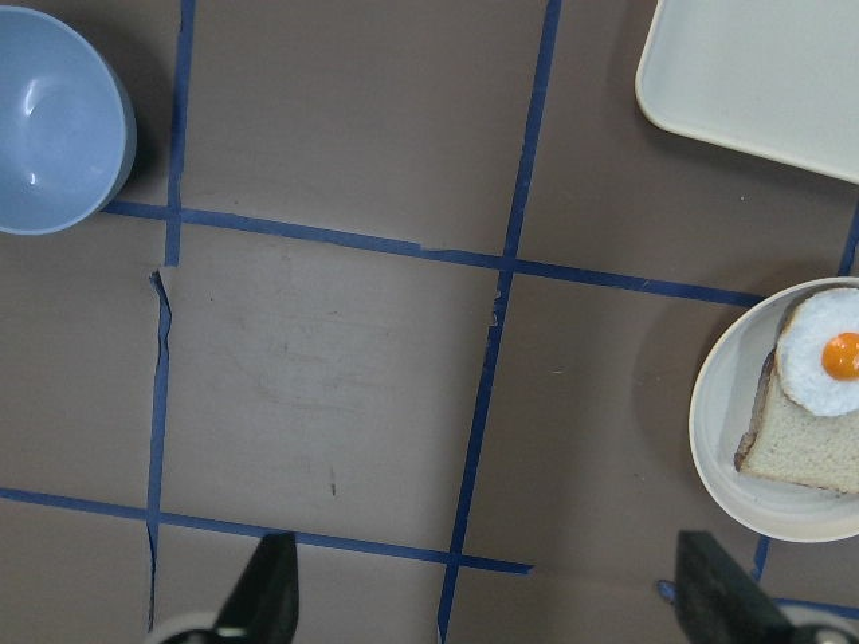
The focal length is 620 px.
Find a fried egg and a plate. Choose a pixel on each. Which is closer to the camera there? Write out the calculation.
Fried egg: at (819, 342), depth ≈ 42.9 cm
Plate: at (783, 510), depth ≈ 47.5 cm
Compare the depths: 42.9 < 47.5
Closer: fried egg
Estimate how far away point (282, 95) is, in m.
0.426
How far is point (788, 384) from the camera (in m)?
0.438
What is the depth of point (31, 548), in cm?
49.7
